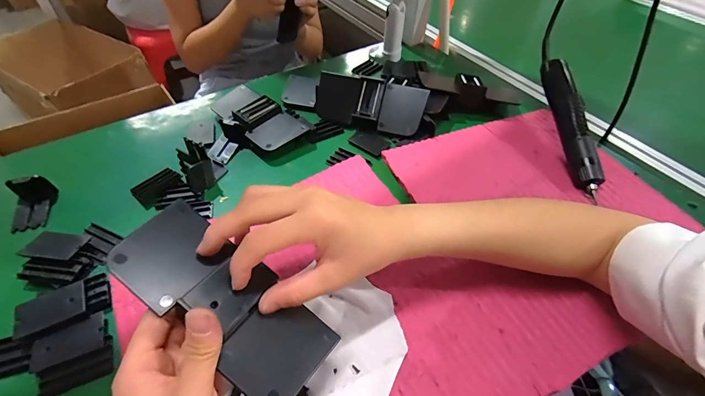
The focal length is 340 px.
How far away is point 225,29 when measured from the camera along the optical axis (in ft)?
2.345

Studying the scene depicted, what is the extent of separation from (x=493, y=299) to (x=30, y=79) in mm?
1884

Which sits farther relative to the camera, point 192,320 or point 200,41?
point 200,41

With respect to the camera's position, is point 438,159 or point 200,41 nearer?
point 438,159

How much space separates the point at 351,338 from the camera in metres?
0.311

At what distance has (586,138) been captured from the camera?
443 mm

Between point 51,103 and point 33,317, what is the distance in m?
1.126

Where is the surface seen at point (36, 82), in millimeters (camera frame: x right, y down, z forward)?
(-1301, -476, 1415)

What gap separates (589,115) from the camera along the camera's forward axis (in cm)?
54.8

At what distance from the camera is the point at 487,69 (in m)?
0.656

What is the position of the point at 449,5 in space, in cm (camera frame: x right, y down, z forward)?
(18.4, -36.4, 65.1)

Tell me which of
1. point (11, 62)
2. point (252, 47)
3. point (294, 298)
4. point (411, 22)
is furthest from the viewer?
point (11, 62)

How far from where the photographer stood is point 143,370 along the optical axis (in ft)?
0.675

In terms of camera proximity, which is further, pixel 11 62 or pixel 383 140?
pixel 11 62

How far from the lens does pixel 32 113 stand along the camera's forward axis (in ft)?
4.273

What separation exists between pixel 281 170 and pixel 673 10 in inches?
41.77

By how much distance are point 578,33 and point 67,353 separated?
134.7 cm

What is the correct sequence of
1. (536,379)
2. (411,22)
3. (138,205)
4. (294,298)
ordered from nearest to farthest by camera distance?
(294,298) < (536,379) < (138,205) < (411,22)

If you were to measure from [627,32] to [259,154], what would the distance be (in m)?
1.091

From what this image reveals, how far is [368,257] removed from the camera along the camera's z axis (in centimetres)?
25.0

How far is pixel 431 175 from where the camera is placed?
455mm

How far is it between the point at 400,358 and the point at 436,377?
0.033 metres

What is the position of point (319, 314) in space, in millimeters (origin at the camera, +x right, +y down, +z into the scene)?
(-31, 107, 318)
